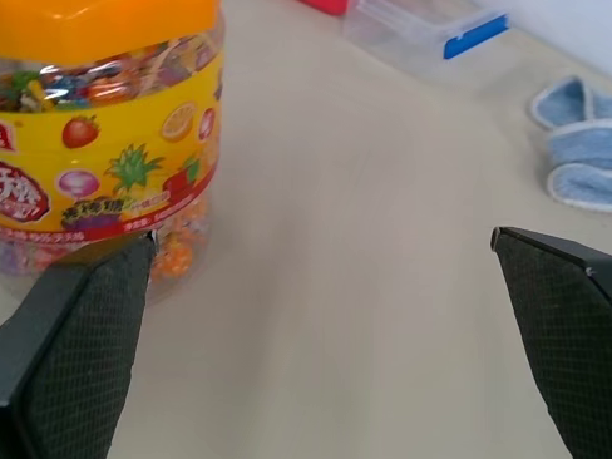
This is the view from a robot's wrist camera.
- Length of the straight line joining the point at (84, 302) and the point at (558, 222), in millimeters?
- About 386mm.
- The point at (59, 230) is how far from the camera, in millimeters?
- 208mm.
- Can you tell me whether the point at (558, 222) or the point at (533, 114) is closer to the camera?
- The point at (558, 222).
